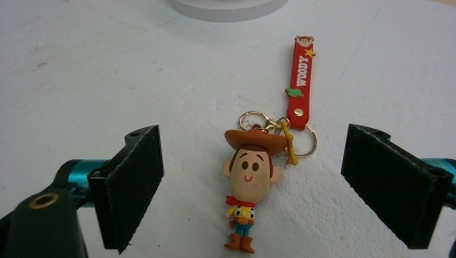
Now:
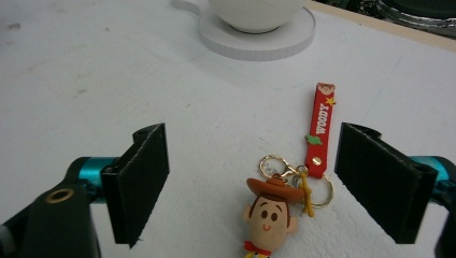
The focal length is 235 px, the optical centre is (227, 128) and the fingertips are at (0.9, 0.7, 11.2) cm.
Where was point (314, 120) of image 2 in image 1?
[294, 73]
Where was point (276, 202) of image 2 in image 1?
[257, 152]
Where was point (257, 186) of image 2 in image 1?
[236, 137]
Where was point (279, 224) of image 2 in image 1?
[261, 173]
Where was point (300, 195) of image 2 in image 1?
[282, 142]
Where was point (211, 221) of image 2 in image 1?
[190, 182]
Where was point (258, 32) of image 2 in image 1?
out of view
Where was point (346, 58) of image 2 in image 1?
[325, 13]
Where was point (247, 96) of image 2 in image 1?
[223, 56]
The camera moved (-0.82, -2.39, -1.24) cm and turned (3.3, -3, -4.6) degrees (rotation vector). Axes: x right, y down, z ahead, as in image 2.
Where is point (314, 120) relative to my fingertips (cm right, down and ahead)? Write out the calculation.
In image 1: (294, 73)
Lens distortion: small
Corrected for the turn = (294, 73) rotated by (-3.3, 3, 4.6) degrees = (310, 92)
Shift in y = 92 − 120 = -28 px
Pixels from centre = 92 − 128 = -36 px
Depth = (focal length × move down − pixels from centre × move ahead) / shift = (235 × (-2.39) − (-36) × (-1.24)) / (-28) = (-561.65 − 44.64) / (-28) = -606.29 / (-28) = 21.7 cm
Right of the camera = (x − centre x) × depth / focal length = (314 − 227) × 21.7 / 235 = 8.0 cm
Down from the camera = (y − centre y) × depth / focal length = (120 − 128) × 21.7 / 235 = -0.7 cm
Offset = (right, down, depth) − fingertips = (8.0, -0.7, 21.7) − (0.9, 0.7, 11.2) = (7.1, -1.4, 10.5) cm
If I closed now, would that point be between the fingertips? no
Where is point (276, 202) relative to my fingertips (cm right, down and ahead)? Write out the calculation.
In image 1: (257, 152)
Lens distortion: small
Corrected for the turn = (257, 152) rotated by (-3.3, 3, 4.6) degrees = (267, 169)
Shift in y = 169 − 202 = -33 px
Pixels from centre = 169 − 128 = 41 px
Depth = (focal length × move down − pixels from centre × move ahead) / shift = (235 × (-2.39) − 41 × (-1.24)) / (-33) = (-561.65 − (-50.84)) / (-33) = -510.81 / (-33) = 15.5 cm
Right of the camera = (x − centre x) × depth / focal length = (276 − 227) × 15.5 / 235 = 3.2 cm
Down from the camera = (y − centre y) × depth / focal length = (202 − 128) × 15.5 / 235 = 4.9 cm
Offset = (right, down, depth) − fingertips = (3.2, 4.9, 15.5) − (0.9, 0.7, 11.2) = (2.3, 4.2, 4.3) cm
If I closed now, would that point be between the fingertips? no
